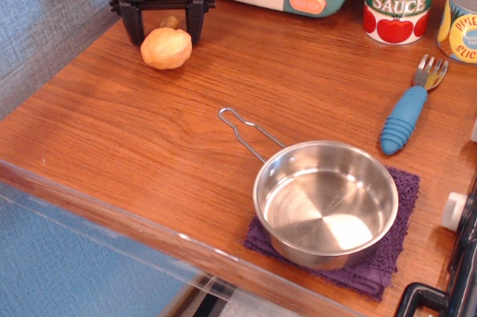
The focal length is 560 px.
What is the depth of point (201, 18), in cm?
55.1
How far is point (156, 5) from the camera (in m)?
0.546
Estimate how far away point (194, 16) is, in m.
0.549
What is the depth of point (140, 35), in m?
0.571
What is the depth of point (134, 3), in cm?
53.7
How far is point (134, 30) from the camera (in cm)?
55.1
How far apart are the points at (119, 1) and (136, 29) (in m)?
0.032
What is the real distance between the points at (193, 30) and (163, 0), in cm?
4.0
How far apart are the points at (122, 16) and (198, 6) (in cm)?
7.2
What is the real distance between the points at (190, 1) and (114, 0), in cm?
7.2
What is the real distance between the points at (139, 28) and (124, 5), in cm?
3.8
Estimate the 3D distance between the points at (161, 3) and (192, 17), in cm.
3.3
